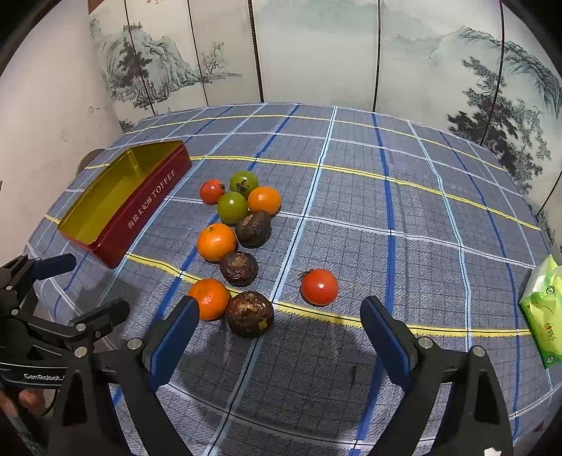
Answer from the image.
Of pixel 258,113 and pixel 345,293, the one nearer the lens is pixel 345,293.
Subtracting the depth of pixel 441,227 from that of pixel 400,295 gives -4.6 cm.
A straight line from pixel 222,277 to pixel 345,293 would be 11.9 cm long.
